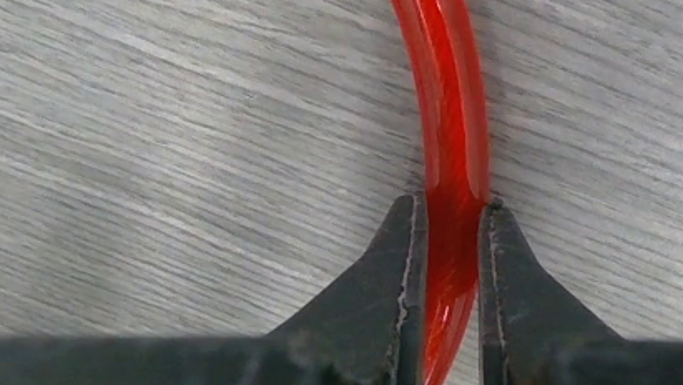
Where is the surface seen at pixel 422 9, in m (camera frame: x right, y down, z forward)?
(0.015, -0.034, 0.132)

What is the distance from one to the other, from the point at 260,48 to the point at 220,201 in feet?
0.117

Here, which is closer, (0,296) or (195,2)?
(195,2)

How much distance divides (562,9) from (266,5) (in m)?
0.059

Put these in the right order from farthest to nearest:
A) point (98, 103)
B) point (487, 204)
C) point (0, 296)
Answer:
point (0, 296)
point (98, 103)
point (487, 204)

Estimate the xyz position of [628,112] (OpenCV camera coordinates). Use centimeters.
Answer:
(5.7, -1.6, 13.5)

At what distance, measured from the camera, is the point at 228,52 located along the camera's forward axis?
0.499ft

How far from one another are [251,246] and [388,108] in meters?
0.045

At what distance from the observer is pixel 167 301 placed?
177 mm

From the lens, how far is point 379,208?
156 millimetres

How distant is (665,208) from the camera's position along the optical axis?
140 millimetres

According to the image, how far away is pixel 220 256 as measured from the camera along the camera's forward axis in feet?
0.556

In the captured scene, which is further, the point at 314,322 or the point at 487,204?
the point at 487,204

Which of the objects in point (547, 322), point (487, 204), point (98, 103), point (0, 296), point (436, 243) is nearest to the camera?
point (547, 322)

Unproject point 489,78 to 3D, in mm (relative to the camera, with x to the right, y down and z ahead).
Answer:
(30, -23, 140)

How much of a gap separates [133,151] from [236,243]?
0.030m

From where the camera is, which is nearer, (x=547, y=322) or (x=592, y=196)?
(x=547, y=322)

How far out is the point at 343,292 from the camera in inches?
3.88

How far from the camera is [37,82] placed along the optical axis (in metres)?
0.165

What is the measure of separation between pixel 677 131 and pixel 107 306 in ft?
0.440

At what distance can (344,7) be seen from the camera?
143 mm

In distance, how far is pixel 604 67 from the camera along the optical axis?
0.134 m
